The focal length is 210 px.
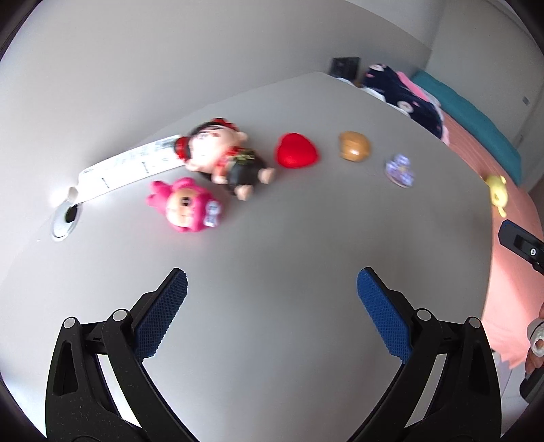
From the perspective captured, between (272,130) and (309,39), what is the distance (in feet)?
0.92

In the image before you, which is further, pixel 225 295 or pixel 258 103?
pixel 258 103

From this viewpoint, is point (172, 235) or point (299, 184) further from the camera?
point (299, 184)

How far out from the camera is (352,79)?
53.6 cm

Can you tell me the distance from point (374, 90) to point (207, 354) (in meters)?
0.69

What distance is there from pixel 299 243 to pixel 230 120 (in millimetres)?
201

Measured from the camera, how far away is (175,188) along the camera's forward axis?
6.25 inches

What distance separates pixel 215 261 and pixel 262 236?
1.80 inches

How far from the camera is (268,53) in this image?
294 mm

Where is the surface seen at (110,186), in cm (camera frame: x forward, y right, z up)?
(18.9, -19.0, 3.6)

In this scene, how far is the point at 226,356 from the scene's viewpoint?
129 millimetres

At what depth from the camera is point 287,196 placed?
0.679 feet

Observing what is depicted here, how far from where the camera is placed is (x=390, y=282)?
0.17m

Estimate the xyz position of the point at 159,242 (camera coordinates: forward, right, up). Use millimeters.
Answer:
(170, -103, -23)

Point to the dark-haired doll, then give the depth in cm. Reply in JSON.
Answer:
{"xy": [228, 156], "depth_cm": 17.0}

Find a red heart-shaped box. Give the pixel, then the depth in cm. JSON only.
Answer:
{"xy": [298, 151], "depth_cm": 20.9}

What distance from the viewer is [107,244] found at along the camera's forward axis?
16.1cm

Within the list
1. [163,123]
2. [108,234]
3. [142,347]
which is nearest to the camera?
[142,347]

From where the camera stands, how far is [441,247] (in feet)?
0.61
